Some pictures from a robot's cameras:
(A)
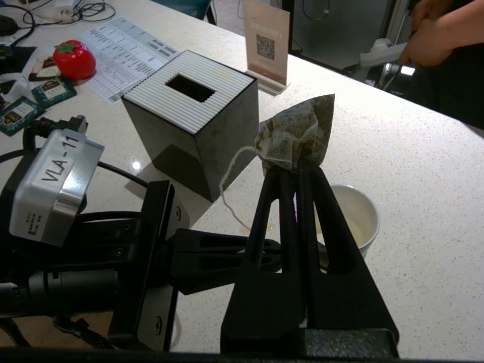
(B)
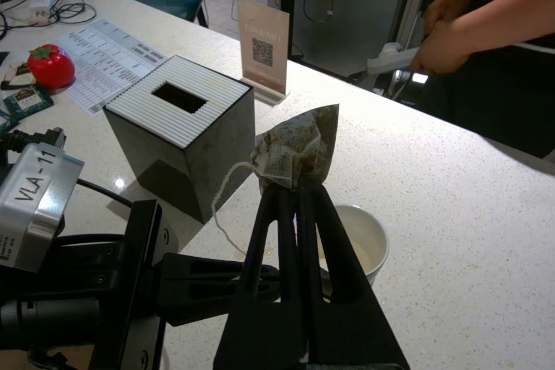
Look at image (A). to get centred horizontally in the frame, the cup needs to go left.
